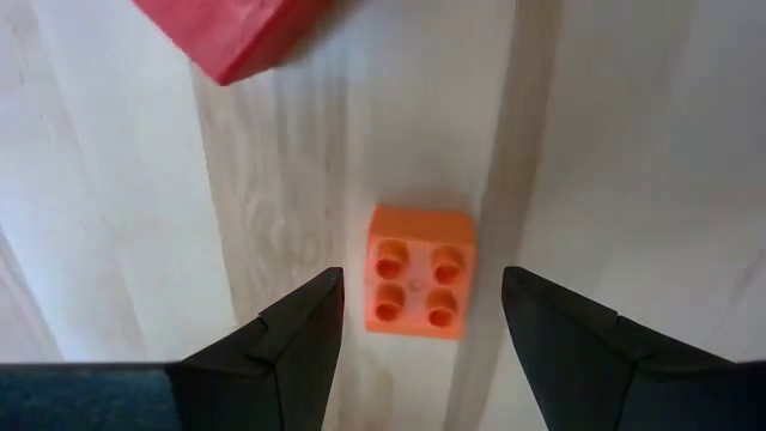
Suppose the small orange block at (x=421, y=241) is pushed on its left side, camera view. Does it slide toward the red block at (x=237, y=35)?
no
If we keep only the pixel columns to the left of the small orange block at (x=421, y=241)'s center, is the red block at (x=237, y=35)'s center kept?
yes
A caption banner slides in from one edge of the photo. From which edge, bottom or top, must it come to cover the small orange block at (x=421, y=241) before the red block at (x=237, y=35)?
bottom
